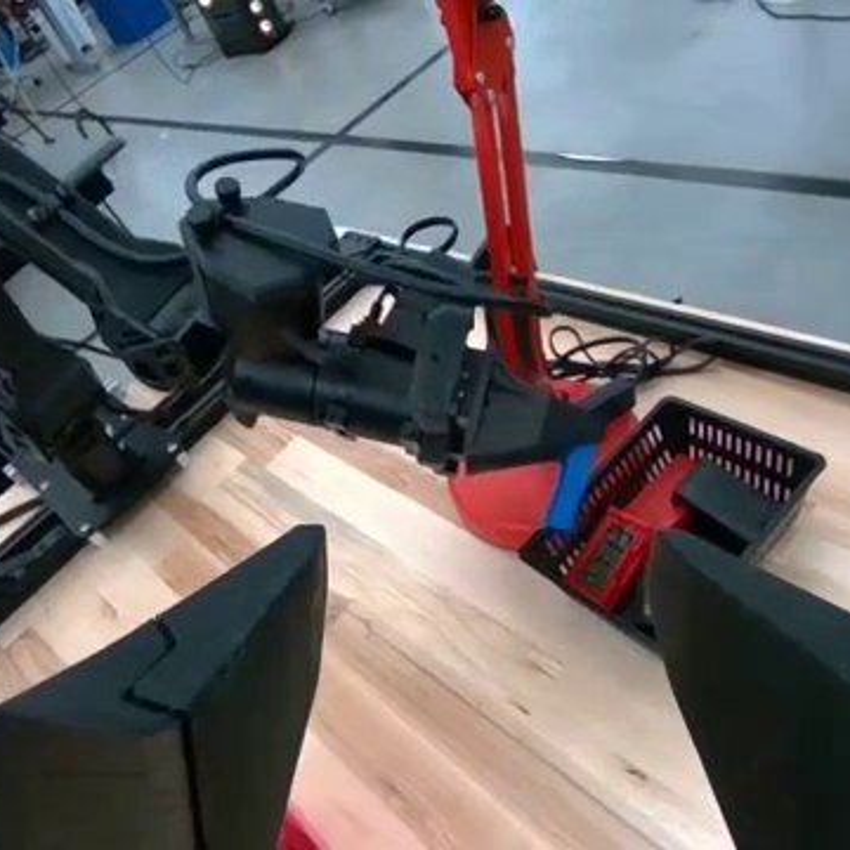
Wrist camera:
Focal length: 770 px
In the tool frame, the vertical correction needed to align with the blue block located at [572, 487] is 12.9 cm down.
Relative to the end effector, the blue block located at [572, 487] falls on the right.
